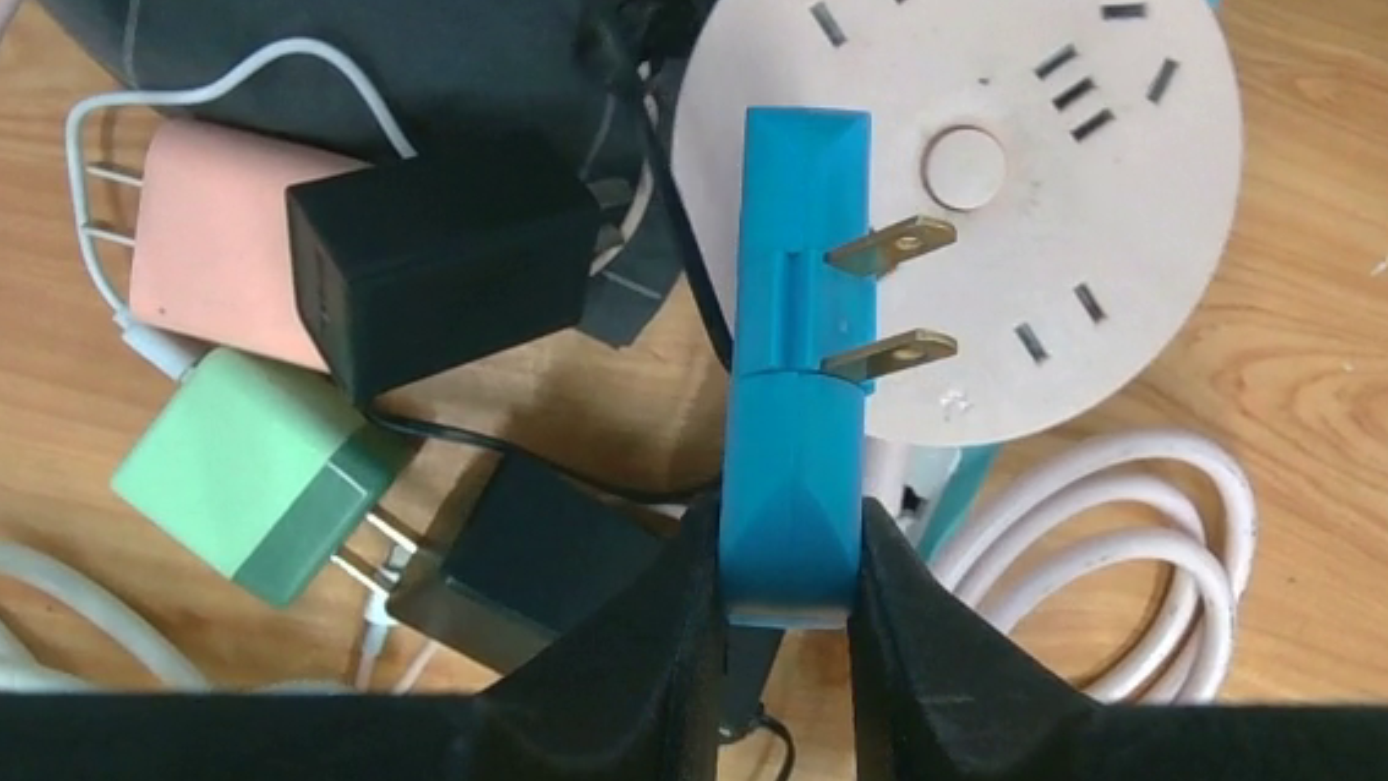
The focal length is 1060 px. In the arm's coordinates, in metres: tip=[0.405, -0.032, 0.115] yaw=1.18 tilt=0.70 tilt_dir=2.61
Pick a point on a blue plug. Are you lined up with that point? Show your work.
Blue plug: at (794, 312)
Where the gripper would land if it went straight down: (792, 502)
Gap right in the image ≈ -0.002 m
Gap up in the image ≈ 0.029 m
Image right, in the arm's axes = (cos(yaw), sin(yaw)) = (cos(1.18), sin(1.18)) = (0.381, 0.925)
Image up, in the arm's axes = (-sin(yaw), cos(yaw)) = (-0.925, 0.381)
Move = gap right × image right + gap up × image up = -0.002 × (0.381, 0.925) + 0.029 × (-0.925, 0.381) = (-0.028, 0.009) m
Target = tip + move = (0.405, -0.032) + (-0.028, 0.009) = (0.377, -0.023) m
Length of the move = √((-0.028)² + 0.009²) = 0.029 m
Lined up (within 0.02 m)? 0.029 ≥ 0.02, so no
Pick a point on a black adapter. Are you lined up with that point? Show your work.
Black adapter: at (439, 275)
Where the gripper would land if it went straight down: (792, 502)
Gap right in the image ≈ -0.058 m
Gap up in the image ≈ 0.028 m
Image right, in the arm's axes = (cos(yaw), sin(yaw)) = (cos(1.18), sin(1.18)) = (0.381, 0.925)
Image up, in the arm's axes = (-sin(yaw), cos(yaw)) = (-0.925, 0.381)
Move = gap right × image right + gap up × image up = -0.058 × (0.381, 0.925) + 0.028 × (-0.925, 0.381) = (-0.048, -0.043) m
Target = tip + move = (0.405, -0.032) + (-0.048, -0.043) = (0.357, -0.075) m
Length of the move = √((-0.048)² + (-0.043)²) = 0.064 m
Lined up (within 0.02 m)? 0.064 ≥ 0.02, so no
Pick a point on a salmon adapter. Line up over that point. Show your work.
Salmon adapter: at (194, 226)
Where the gripper would land if it went straight down: (792, 502)
Gap right in the image ≈ -0.110 m
Gap up in the image ≈ 0.035 m
Image right, in the arm's axes = (cos(yaw), sin(yaw)) = (cos(1.18), sin(1.18)) = (0.381, 0.925)
Image up, in the arm's axes = (-sin(yaw), cos(yaw)) = (-0.925, 0.381)
Move = gap right × image right + gap up × image up = -0.110 × (0.381, 0.925) + 0.035 × (-0.925, 0.381) = (-0.074, -0.088) m
Target = tip + move = (0.405, -0.032) + (-0.074, -0.088) = (0.331, -0.120) m
Length of the move = √((-0.074)² + (-0.088)²) = 0.115 m
Lined up before the move (within 0.02 m)? 0.115 ≥ 0.02, so no
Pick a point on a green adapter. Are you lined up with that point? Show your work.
Green adapter: at (255, 471)
Where the gripper would land if it went straight down: (792, 502)
Gap right in the image ≈ -0.103 m
Gap up in the image ≈ -0.015 m, after correcting for the viewing angle (in raw pixels, the point is above the landing spot)
Image right, in the arm's axes = (cos(yaw), sin(yaw)) = (cos(1.18), sin(1.18)) = (0.381, 0.925)
Image up, in the arm's axes = (-sin(yaw), cos(yaw)) = (-0.925, 0.381)
Move = gap right × image right + gap up × image up = -0.103 × (0.381, 0.925) + (-0.015) × (-0.925, 0.381) = (-0.025, -0.101) m
Target = tip + move = (0.405, -0.032) + (-0.025, -0.101) = (0.380, -0.133) m
Length of the move = √((-0.025)² + (-0.101)²) = 0.104 m
Lined up (within 0.02 m)? 0.104 ≥ 0.02, so no
